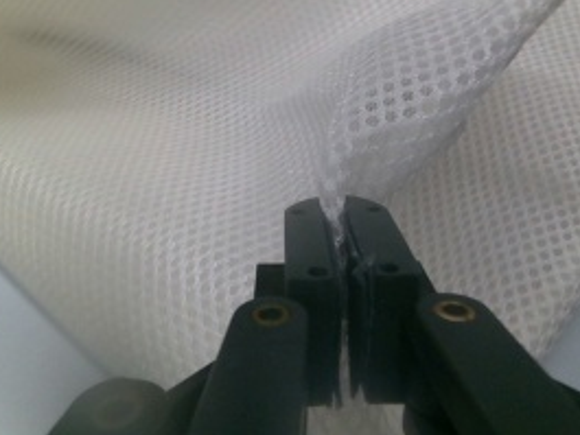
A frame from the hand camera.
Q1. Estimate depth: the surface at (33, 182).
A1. 16.9 centimeters

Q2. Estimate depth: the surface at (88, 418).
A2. 5.4 centimeters

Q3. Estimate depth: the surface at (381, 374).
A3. 7.9 centimeters

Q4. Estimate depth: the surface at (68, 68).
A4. 21.1 centimeters

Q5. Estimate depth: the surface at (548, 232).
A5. 13.8 centimeters

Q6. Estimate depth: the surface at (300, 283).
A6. 7.8 centimeters

